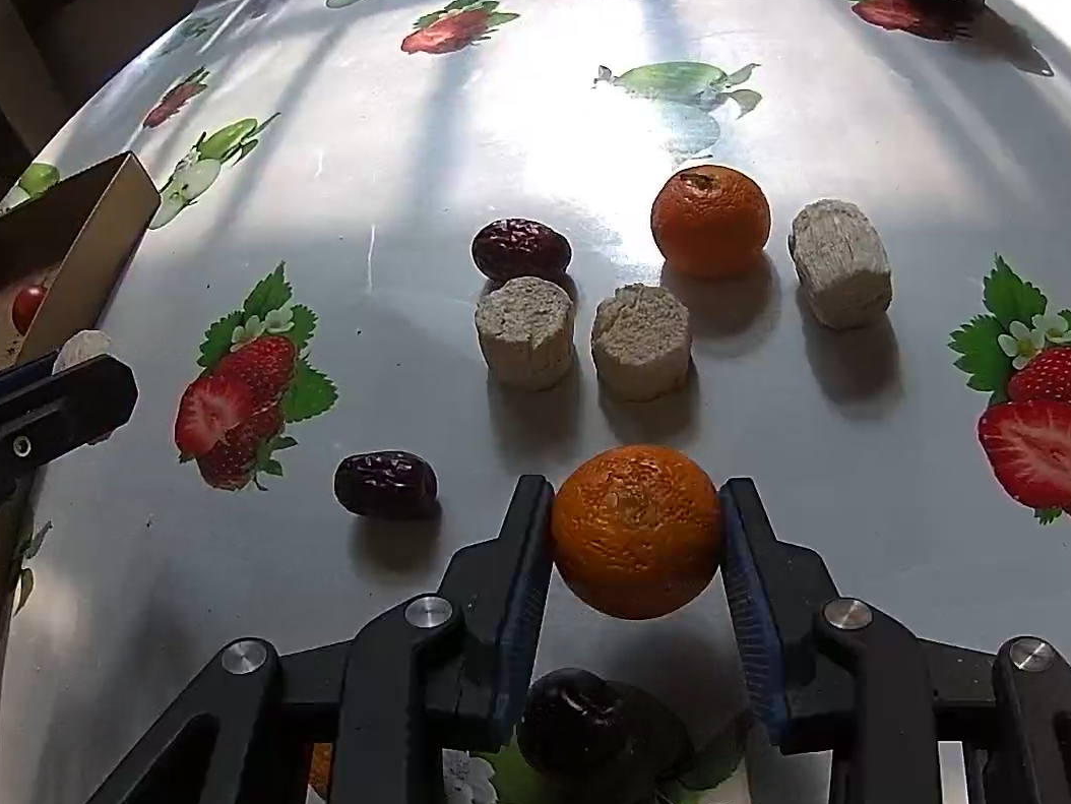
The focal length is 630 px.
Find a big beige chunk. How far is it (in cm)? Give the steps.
Location: (641, 328)
Opposite edges: (641, 285), (641, 399)
Size in pixels = 399 - 285 = 114 px
True size ≈ 3.1 cm
Distance from the camera = focal length × true size / size in pixels = 630 × 3.1 / 114 = 17.1 cm
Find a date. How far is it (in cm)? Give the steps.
Location: (517, 246)
Opposite edges: (471, 252), (570, 246)
Size in pixels = √((570 - 471)² + (252 - 246)²) = 99 px
True size ≈ 3.1 cm
Distance from the camera = focal length × true size / size in pixels = 630 × 3.1 / 99 = 19.7 cm
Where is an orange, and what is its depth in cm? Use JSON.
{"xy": [636, 530], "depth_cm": 10.4}
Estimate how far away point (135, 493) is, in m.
0.17
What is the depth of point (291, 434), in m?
0.17
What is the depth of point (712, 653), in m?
0.12
